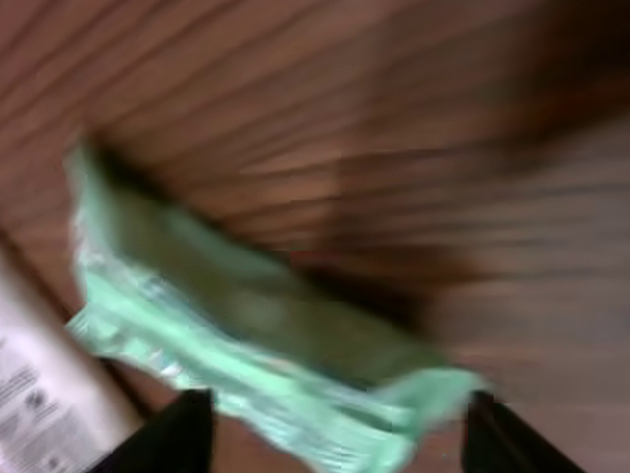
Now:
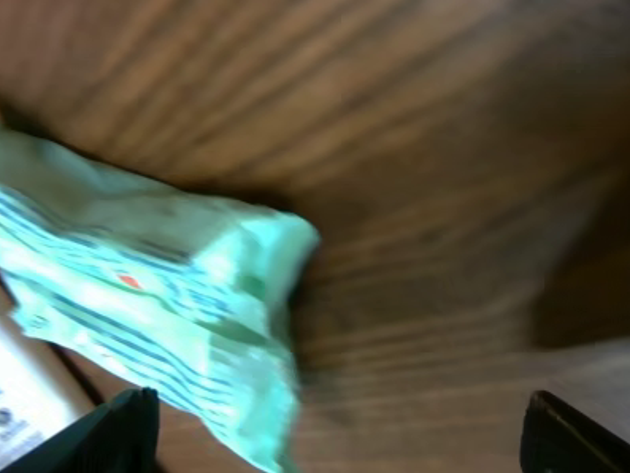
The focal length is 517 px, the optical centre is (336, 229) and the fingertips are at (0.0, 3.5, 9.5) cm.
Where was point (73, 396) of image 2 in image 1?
[112, 394]
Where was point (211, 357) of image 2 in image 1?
[343, 432]
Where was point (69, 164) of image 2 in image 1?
[195, 237]
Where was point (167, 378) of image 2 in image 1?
[289, 435]
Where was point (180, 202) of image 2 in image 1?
[332, 311]
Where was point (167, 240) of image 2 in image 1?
[337, 359]
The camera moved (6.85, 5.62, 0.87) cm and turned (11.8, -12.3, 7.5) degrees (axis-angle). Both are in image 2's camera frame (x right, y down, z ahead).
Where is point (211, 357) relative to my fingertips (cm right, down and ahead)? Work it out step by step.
Same point in image 1: (343, 432)
Lens distortion: small
Corrected for the turn = (343, 432) rotated by (-11.8, 12.3, -7.5) degrees = (502, 567)
Shift in x = 502 - 211 = 291 px
Pixels from centre = 502 - 336 = 166 px
Depth = (focal length * move right - pixels from centre * move ahead) / shift = (517 * 6.85 - 166 * 0.87) / 291 = (3541.45 - 144.42) / 291 = 3397.03 / 291 = 11.7 cm
Right of the camera = (x - centre x) * depth / focal length = (211 - 336) * 11.7 / 517 = -2.8 cm
Down from the camera = (y - centre y) * depth / focal length = (357 - 229) * 11.7 / 517 = 2.9 cm
From the fingertips = (right, down, depth) - fingertips = (-2.8, 2.9, 11.7) - (0.0, 3.5, 9.5) = (-2.8, -0.6, 2.2) cm
Between the fingers? no
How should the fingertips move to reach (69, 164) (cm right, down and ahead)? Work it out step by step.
Same point in image 1: (195, 237)
Lens distortion: small
Corrected for the turn = (195, 237) rotated by (-11.8, 12.3, -7.5) degrees = (316, 355)
Shift in x = 316 - 69 = 247 px
Pixels from centre = 316 - 336 = -20 px
Depth = (focal length * move right - pixels from centre * move ahead) / shift = (517 * 6.85 - (-20) * 0.87) / 247 = (3541.45 - (-17.4)) / 247 = 3558.85 / 247 = 14.4 cm
Right of the camera = (x - centre x) * depth / focal length = (69 - 336) * 14.4 / 517 = -7.4 cm
Down from the camera = (y - centre y) * depth / focal length = (164 - 229) * 14.4 / 517 = -1.8 cm
From the fingertips = (right, down, depth) - fingertips = (-7.4, -1.8, 14.4) - (0.0, 3.5, 9.5) = (-7.4, -5.3, 4.9) cm
Between the fingers? no
